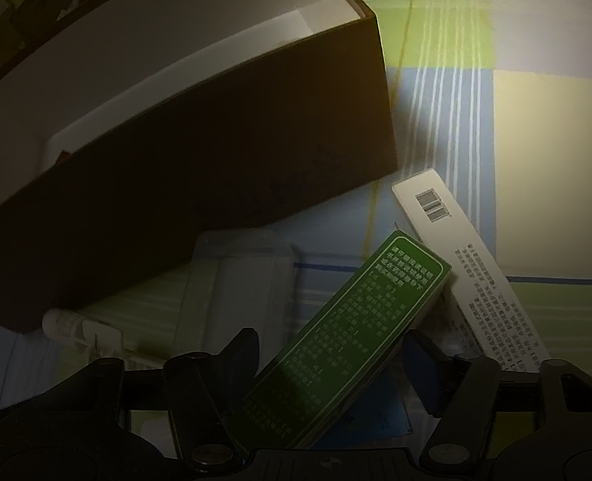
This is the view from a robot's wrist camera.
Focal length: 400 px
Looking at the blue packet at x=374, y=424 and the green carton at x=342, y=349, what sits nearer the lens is the green carton.
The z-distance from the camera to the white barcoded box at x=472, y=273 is 17.1 centimetres.
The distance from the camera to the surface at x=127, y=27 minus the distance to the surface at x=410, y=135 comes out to 7.3 centimetres.
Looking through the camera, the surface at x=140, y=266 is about 26.0 centimetres away.
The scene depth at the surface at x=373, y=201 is 24.9 centimetres.
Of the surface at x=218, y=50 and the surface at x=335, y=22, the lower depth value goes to the surface at x=335, y=22.
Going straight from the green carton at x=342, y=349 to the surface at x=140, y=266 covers 17.5 centimetres.
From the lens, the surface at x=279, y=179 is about 22.7 centimetres away.
